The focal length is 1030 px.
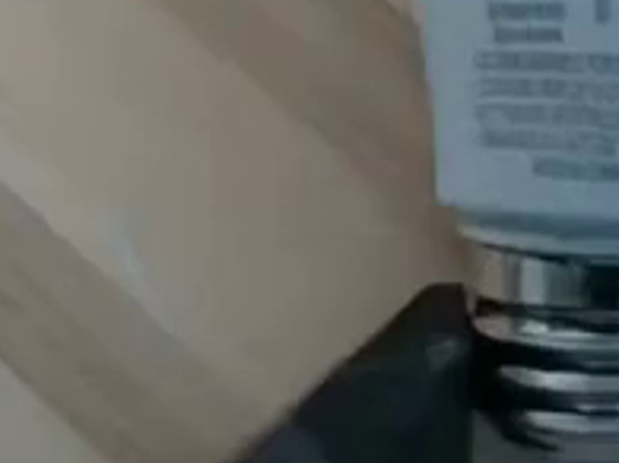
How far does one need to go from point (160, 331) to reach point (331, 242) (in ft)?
0.06

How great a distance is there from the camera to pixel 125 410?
10.7 cm

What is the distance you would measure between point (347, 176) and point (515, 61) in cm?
2.7

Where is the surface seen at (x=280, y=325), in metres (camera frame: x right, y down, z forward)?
(-0.002, 0.009, 0.106)

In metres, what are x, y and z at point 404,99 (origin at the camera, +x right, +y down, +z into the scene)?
(0.010, -0.014, 0.109)

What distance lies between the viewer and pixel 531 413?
0.09 m

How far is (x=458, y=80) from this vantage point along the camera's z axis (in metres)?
0.09

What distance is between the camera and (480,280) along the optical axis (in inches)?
3.76

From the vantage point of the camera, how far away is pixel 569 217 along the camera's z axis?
0.09 meters

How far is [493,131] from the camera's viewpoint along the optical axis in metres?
0.09

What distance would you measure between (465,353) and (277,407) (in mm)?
25

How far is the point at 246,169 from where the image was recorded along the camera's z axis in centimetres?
10.9

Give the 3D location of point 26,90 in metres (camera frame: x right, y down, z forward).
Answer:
(-0.029, -0.015, 0.114)

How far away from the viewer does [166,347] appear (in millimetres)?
107

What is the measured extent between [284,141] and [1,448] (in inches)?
1.59

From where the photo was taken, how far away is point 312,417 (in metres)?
0.08
